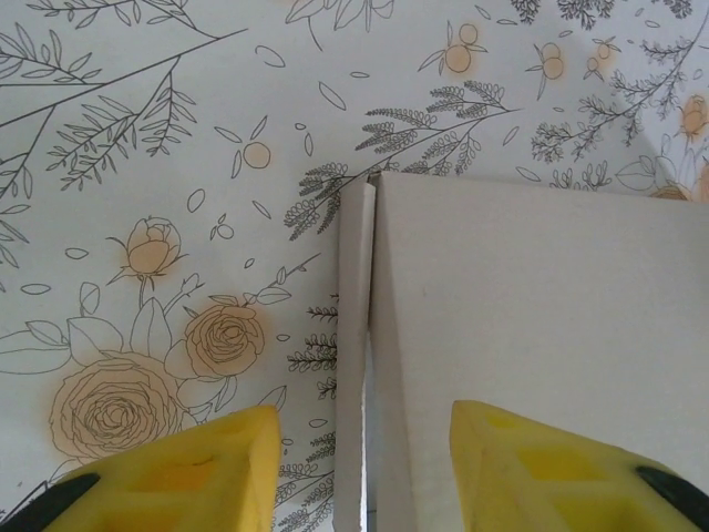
**Question:** Test item: indicate whether the paper box at <550, 305> is located left or right of the gripper.
**Answer:** Right.

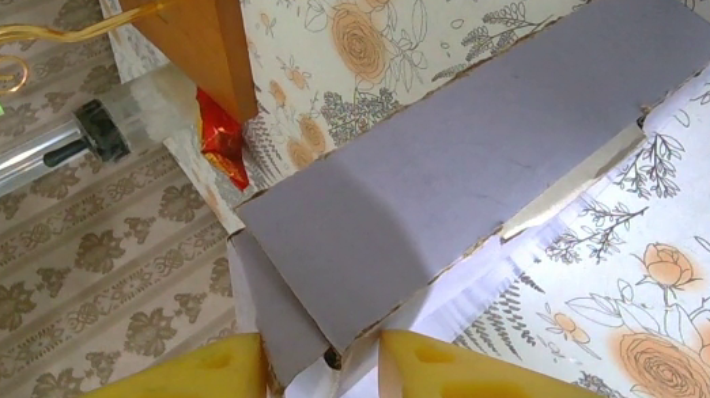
**Question:** Test item: indicate whether the red wrapper at <222, 141> is located left or right of the gripper.
**Answer:** Left.

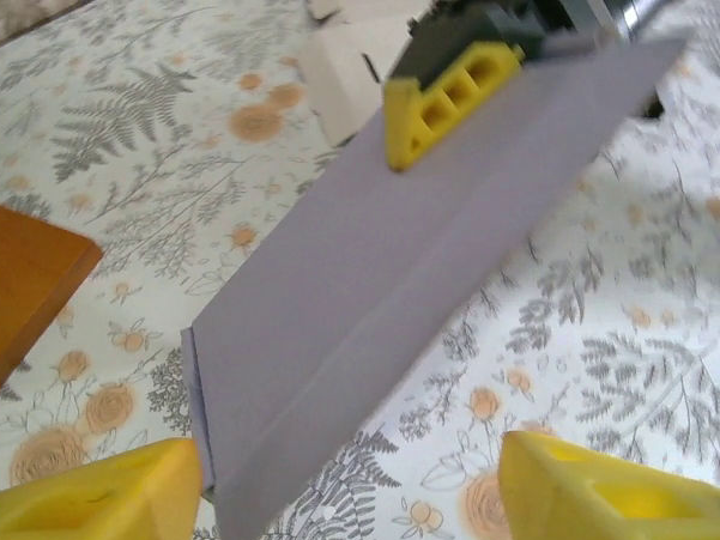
**Question:** Test item: indicate whether the wooden board at <20, 266> is located left or right of the gripper.
**Answer:** Left.

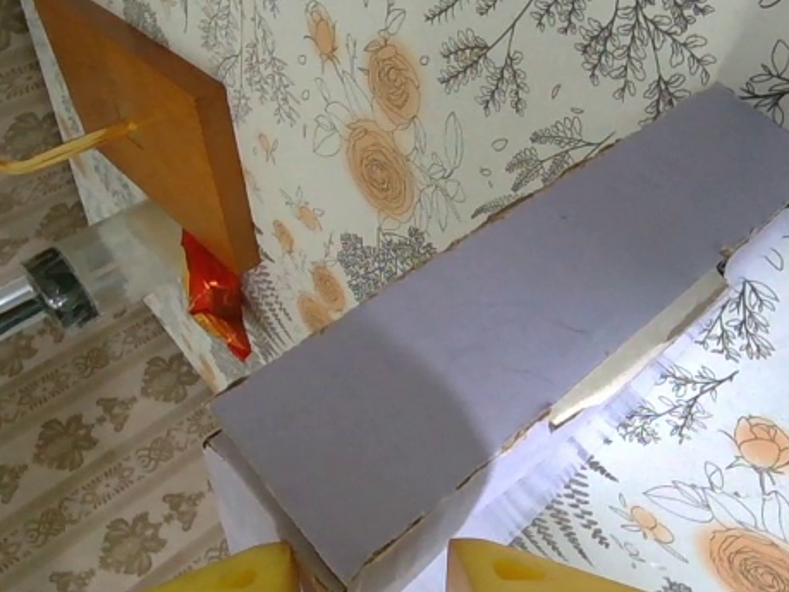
**Question:** Test item: indicate whether the red wrapper at <214, 288> is located left or right of the gripper.
**Answer:** Left.

